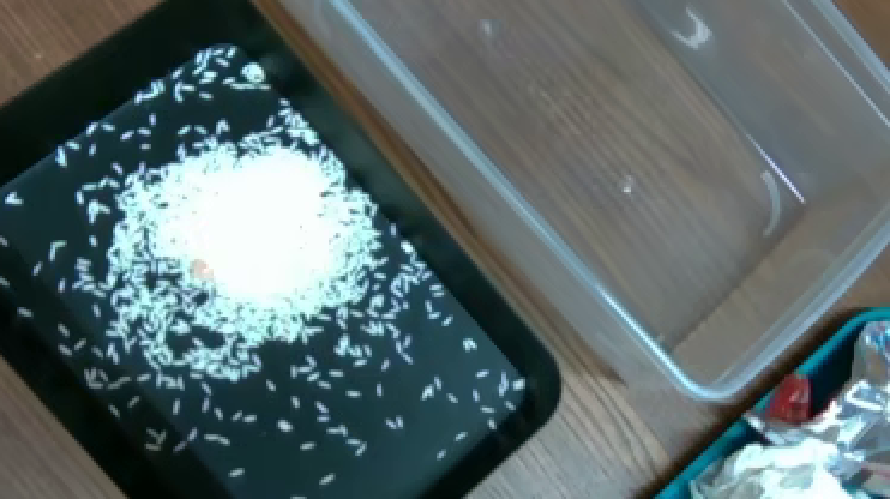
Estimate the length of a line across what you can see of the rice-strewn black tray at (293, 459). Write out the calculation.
Physical span: about 19.9 cm
Opposite edges: (72, 434), (383, 158)
Span in pixels = sqrt((383 - 72)^2 + (434 - 158)^2) = 416 px
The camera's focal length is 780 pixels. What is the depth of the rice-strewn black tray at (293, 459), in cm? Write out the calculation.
Distance = focal length * physical span / span in pixels = 780 * 19.9 / 416 = 37.3 cm
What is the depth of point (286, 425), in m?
0.388
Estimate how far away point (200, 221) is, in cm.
39.2
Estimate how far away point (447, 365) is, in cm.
40.9
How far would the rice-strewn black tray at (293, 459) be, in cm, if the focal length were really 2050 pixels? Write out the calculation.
Distance = focal length * physical span / span in pixels = 2050 * 19.9 / 416 = 98.1 cm
